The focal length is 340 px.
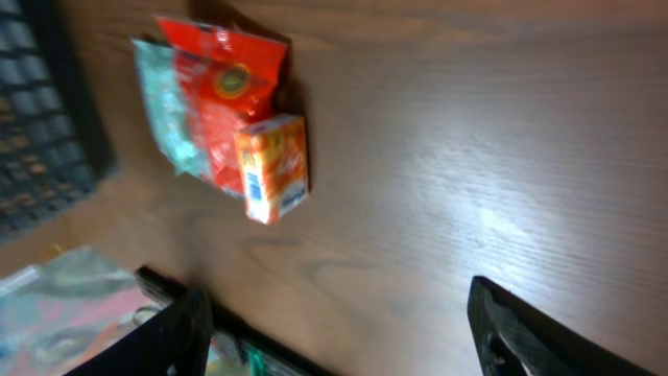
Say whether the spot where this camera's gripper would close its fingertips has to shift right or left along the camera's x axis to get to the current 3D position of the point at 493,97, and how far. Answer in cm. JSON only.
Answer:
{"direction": "right", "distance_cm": 9.0}

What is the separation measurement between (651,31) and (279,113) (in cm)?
22.5

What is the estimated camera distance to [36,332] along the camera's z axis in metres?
0.864

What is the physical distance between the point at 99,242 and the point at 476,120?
2.866 ft

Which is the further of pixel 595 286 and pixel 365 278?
pixel 365 278

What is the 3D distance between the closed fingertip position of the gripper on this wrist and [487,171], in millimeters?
152

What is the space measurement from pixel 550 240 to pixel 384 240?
4.59 inches

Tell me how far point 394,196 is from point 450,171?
0.049 meters

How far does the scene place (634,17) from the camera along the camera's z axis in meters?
0.142

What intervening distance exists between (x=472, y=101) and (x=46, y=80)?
1.591 ft

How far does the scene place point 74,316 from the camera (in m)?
0.930

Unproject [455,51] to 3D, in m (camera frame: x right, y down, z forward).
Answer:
(0.069, -0.074, 0.186)

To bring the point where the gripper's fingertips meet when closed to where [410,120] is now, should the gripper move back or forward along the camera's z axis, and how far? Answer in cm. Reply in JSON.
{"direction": "forward", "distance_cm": 12.4}

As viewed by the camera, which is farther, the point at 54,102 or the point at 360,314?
the point at 54,102

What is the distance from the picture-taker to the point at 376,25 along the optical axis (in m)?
0.204

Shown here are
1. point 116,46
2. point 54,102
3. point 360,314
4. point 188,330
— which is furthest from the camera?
point 54,102

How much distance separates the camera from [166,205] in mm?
486

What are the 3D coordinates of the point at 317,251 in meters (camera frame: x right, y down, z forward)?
(-0.013, 0.064, 0.334)

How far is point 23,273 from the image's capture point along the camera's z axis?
82.1 cm

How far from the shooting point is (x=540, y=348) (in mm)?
65

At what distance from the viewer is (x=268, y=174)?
0.248 meters

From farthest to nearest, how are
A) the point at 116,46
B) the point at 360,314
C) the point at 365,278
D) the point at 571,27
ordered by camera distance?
the point at 116,46 > the point at 360,314 > the point at 365,278 > the point at 571,27

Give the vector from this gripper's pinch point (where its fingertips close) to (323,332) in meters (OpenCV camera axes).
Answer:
(-0.009, 0.136, 0.301)

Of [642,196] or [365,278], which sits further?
[365,278]

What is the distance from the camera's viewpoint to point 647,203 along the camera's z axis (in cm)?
16.7

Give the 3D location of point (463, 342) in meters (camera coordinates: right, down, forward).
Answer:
(0.110, 0.128, 0.278)

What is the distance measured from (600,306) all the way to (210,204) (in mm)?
378
